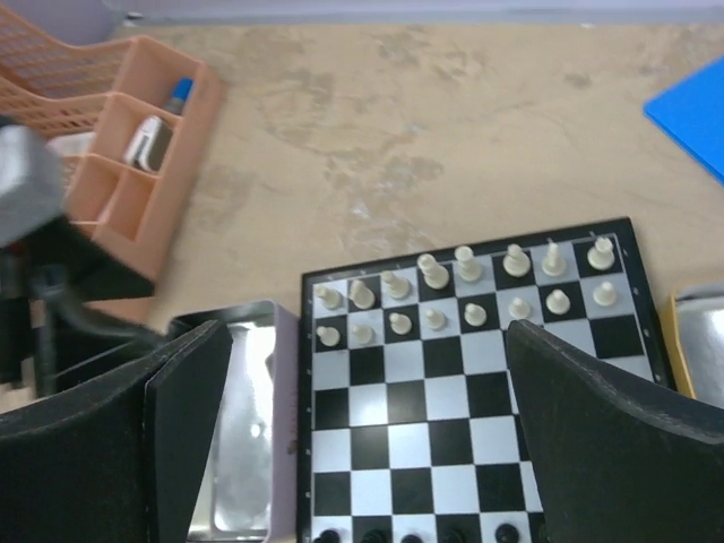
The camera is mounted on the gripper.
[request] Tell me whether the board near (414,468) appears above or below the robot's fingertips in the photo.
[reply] Below
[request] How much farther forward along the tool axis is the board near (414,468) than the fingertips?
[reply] Around 35 mm
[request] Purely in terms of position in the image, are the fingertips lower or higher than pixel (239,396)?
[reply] Higher
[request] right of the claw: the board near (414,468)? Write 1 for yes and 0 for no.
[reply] 1
